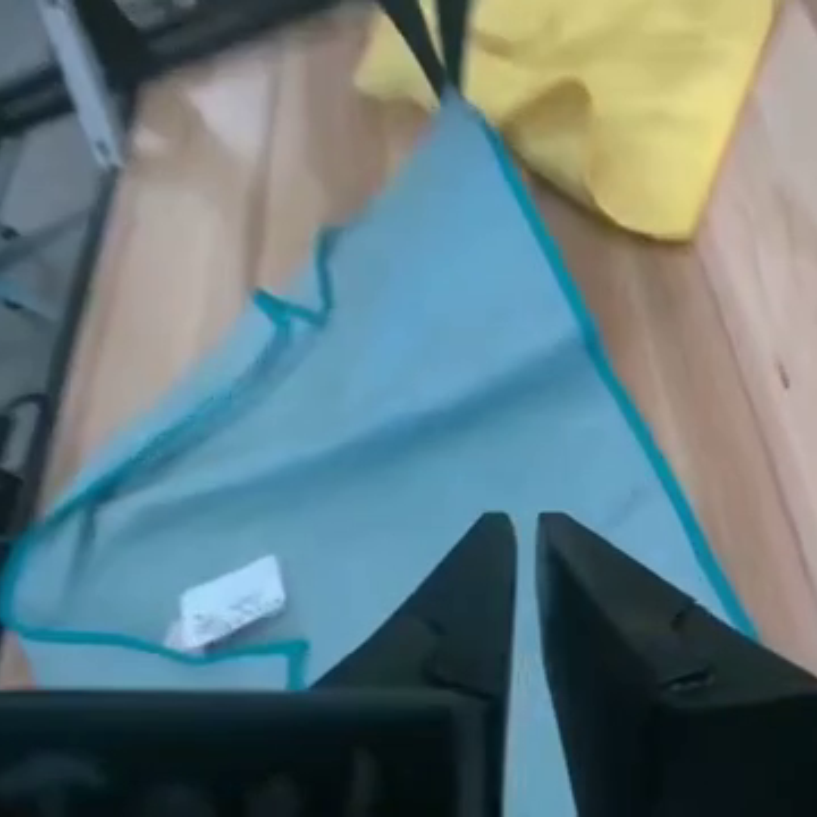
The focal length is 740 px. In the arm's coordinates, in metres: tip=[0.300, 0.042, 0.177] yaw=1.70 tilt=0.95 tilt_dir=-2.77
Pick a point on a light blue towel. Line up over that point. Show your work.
Light blue towel: pixel (407, 405)
Where the gripper would land: (650, 732)
Offset right in the picture: about -0.101 m
Offset up in the picture: about 0.160 m
Picture right, in the arm's axes = (cos(yaw), sin(yaw)) = (cos(1.70), sin(1.70)) = (-0.129, 0.992)
Picture up, in the arm's axes = (-sin(yaw), cos(yaw)) = (-0.992, -0.129)
Move = offset right * picture right + offset up * picture up = -0.101 * (-0.129, 0.992) + 0.160 * (-0.992, -0.129) = (-0.146, -0.121) m
Goal = tip + move = (0.300, 0.042) + (-0.146, -0.121) = (0.154, -0.079) m
Distance to move = sqrt((-0.146)^2 + (-0.121)^2) = 0.190 m
Already lined up (within 0.02 m)? 0.190 >= 0.02, so no
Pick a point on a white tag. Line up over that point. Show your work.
White tag: pixel (246, 597)
Where the gripper would land: (650, 732)
Offset right in the picture: about -0.183 m
Offset up in the picture: about 0.068 m
Picture right, in the arm's axes = (cos(yaw), sin(yaw)) = (cos(1.70), sin(1.70)) = (-0.129, 0.992)
Picture up, in the arm's axes = (-sin(yaw), cos(yaw)) = (-0.992, -0.129)
Move = offset right * picture right + offset up * picture up = -0.183 * (-0.129, 0.992) + 0.068 * (-0.992, -0.129) = (-0.044, -0.190) m
Goal = tip + move = (0.300, 0.042) + (-0.044, -0.190) = (0.256, -0.148) m
Distance to move = sqrt((-0.044)^2 + (-0.190)^2) = 0.195 m
Already lined up (within 0.02 m)? 0.195 >= 0.02, so no
